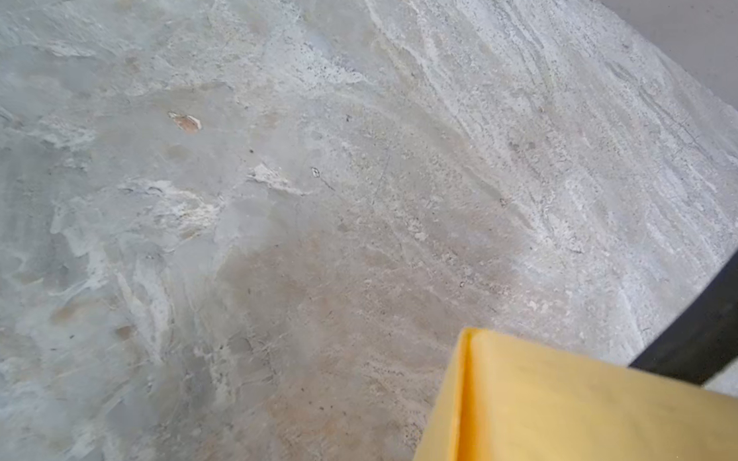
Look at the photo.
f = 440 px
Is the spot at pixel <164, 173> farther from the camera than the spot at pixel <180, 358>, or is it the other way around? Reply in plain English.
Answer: The spot at pixel <164, 173>, I'd say.
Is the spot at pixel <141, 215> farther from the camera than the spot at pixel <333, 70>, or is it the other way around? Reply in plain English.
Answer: The spot at pixel <333, 70>, I'd say.
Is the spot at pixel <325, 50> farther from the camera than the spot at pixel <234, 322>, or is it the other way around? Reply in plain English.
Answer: The spot at pixel <325, 50>, I'd say.
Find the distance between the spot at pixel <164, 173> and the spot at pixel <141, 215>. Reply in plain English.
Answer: Straight line: 0.8 inches.
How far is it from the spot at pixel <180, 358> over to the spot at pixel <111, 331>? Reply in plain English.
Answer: My estimate is 0.9 inches.
